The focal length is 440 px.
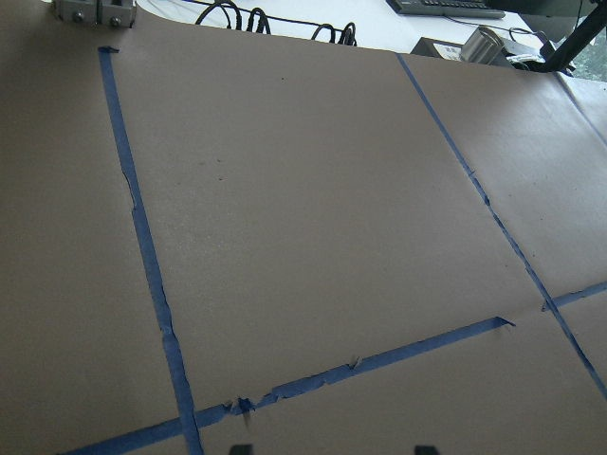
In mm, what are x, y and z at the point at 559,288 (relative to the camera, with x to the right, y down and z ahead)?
(287, 66, 496)

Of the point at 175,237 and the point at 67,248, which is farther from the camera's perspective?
the point at 175,237

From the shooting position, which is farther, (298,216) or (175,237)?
(298,216)

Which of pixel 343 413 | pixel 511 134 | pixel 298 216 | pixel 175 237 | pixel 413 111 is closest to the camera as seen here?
pixel 343 413

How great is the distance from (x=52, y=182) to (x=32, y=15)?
19.0 centimetres

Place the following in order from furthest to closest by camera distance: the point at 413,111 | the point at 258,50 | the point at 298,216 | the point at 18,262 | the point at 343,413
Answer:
the point at 413,111
the point at 258,50
the point at 298,216
the point at 343,413
the point at 18,262

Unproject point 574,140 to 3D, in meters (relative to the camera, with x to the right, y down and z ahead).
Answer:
(0.447, -0.148, 0.728)

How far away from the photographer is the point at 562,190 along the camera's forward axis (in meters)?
0.622

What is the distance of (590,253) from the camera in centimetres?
56.3

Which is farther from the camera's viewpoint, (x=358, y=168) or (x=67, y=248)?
(x=358, y=168)

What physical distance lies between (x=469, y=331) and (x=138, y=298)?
0.290 metres

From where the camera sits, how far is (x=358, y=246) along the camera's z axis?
41.1 cm

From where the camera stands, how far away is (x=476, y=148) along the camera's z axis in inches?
23.22

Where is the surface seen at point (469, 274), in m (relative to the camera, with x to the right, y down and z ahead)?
(0.169, 0.045, 0.451)

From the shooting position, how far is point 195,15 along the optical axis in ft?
2.202

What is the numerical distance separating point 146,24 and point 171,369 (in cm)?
35.7

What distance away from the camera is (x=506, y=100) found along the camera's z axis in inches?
27.82

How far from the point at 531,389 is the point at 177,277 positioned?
32.9cm

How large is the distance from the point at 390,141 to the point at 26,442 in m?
0.438

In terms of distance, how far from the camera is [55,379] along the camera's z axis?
0.849 ft

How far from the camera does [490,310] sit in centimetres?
43.5

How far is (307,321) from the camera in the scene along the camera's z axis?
347 millimetres

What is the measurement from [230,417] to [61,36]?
366 mm
